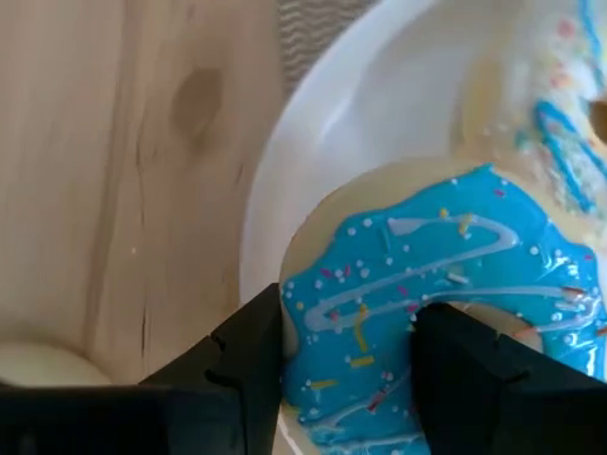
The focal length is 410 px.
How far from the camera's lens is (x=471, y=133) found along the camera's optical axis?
0.124 m

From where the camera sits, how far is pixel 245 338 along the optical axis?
73mm

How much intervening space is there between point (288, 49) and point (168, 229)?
0.079 m

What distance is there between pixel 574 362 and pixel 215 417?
0.249 feet

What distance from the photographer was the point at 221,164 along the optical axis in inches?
5.93

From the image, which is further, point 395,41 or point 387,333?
point 395,41

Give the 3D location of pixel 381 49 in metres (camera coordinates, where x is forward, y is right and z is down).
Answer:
(0.122, 0.023, -0.053)

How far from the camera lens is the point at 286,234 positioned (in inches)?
4.97

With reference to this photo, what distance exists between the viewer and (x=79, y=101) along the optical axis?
15.1 cm

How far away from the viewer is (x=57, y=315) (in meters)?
0.147

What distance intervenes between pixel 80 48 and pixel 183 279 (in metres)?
0.094

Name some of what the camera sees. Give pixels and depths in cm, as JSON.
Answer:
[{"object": "blue-iced donut", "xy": [439, 291], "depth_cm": 8.3}]

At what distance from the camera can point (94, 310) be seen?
0.482 feet

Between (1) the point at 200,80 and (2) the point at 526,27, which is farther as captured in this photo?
(1) the point at 200,80

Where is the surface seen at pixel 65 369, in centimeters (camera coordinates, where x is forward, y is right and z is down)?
(13.5, -7.9, 4.7)

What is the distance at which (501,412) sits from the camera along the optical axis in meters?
0.058

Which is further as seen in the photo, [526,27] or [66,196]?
[66,196]

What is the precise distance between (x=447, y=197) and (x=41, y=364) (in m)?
0.135
